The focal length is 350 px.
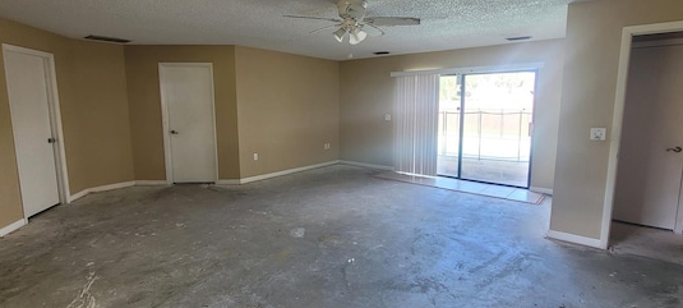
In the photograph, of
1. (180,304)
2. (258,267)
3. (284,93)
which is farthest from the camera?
(284,93)

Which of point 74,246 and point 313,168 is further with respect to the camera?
point 313,168

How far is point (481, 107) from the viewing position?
25.6ft

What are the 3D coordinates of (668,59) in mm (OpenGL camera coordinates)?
(3119, 904, -3295)

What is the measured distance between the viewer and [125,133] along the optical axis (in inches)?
208

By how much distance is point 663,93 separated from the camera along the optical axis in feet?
11.0

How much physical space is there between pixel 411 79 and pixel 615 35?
3361 millimetres

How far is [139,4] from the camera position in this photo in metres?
3.01

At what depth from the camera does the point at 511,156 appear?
24.5 feet

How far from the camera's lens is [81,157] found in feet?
15.9

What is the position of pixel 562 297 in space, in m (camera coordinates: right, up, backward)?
(1.50, -0.97, -2.36)

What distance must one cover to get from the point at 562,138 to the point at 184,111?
5.02 meters

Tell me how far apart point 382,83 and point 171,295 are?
5154mm

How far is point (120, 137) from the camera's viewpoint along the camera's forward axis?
206 inches

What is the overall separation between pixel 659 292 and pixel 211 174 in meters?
5.38

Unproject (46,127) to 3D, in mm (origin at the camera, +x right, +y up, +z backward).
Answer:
(-3668, 336, -4288)

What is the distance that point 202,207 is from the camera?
14.3ft

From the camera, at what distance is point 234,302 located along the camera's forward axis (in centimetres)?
234

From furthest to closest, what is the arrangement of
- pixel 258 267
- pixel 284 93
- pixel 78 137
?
pixel 284 93 > pixel 78 137 > pixel 258 267

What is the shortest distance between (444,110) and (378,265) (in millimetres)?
4291

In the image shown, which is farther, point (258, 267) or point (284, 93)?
point (284, 93)

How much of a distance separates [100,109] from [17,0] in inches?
90.4

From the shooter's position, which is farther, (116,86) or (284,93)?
(284,93)
